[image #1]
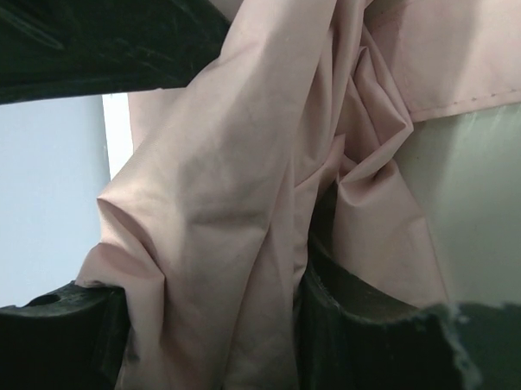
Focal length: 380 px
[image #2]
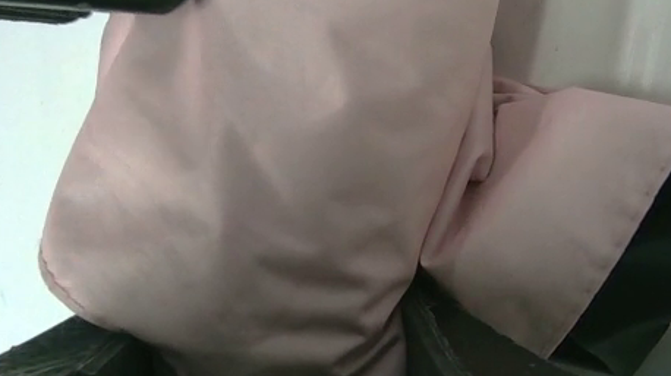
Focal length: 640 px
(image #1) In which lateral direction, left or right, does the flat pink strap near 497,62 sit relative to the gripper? Right.
